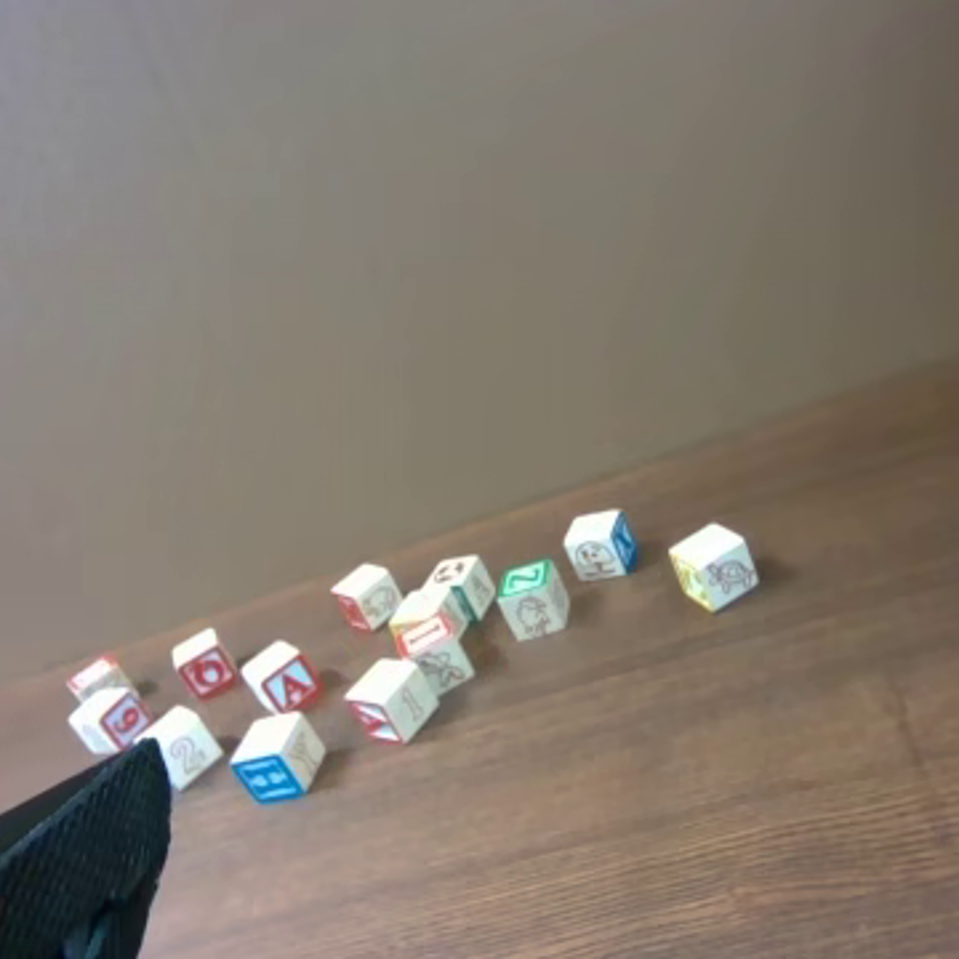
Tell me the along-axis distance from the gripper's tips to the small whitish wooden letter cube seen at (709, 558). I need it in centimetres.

31.5 cm.

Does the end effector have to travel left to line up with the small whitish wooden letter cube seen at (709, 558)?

No.

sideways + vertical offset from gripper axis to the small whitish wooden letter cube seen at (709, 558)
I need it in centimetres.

Right 6.1 cm and down 15.1 cm.

